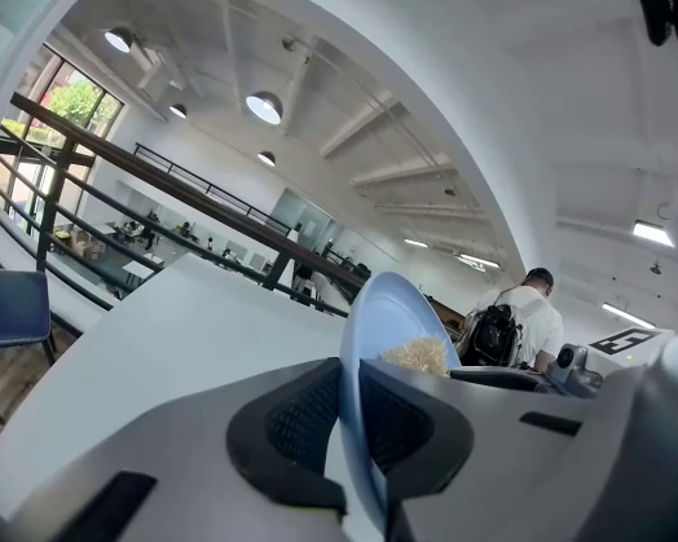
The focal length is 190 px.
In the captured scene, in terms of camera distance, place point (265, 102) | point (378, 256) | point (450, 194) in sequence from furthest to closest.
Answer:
point (378, 256)
point (450, 194)
point (265, 102)

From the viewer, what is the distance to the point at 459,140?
111.0cm

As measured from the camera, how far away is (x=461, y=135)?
3.606 ft

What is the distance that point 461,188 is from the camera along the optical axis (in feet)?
11.691

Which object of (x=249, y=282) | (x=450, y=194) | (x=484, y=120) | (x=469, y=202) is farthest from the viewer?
(x=469, y=202)

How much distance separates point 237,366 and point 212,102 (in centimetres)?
761.6

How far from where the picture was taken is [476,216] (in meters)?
3.889

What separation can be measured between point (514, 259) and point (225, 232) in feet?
24.112

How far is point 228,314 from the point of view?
20.48 inches

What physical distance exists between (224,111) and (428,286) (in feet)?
28.849

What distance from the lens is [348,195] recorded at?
681.0 cm

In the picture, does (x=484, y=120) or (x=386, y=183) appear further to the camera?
(x=386, y=183)

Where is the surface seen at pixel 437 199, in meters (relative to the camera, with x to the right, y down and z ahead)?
(2.585, -1.846, 4.592)

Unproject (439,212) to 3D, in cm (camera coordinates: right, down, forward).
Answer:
(270.5, -155.7, 479.6)

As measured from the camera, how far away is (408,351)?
0.461 ft

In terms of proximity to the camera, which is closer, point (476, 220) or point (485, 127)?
point (485, 127)

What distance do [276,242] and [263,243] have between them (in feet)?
0.218

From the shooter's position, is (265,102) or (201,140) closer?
(265,102)

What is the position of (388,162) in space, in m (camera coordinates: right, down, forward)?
(1.314, -2.859, 4.637)

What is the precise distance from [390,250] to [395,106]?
5293mm

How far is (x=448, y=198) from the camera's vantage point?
4267 mm

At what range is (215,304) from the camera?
0.521m

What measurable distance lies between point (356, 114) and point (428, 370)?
4860mm
